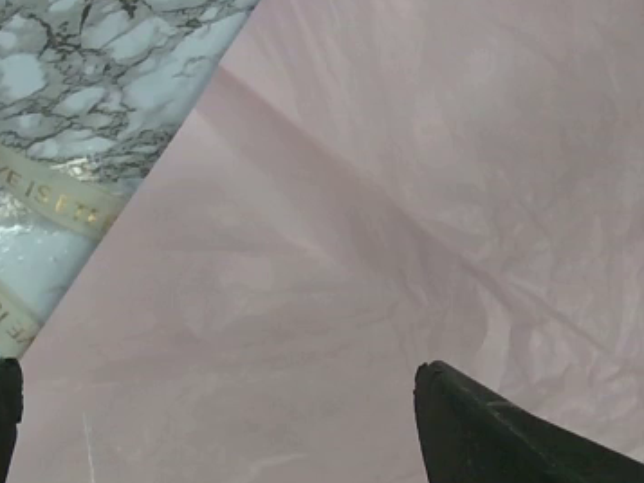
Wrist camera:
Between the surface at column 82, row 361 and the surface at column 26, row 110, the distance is 127 millimeters.
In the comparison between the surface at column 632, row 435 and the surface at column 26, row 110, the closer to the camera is the surface at column 26, row 110.
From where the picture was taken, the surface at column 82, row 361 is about 339 millimeters away.
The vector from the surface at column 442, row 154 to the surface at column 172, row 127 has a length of 151 millimeters.
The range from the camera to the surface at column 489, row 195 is 418 millimeters.
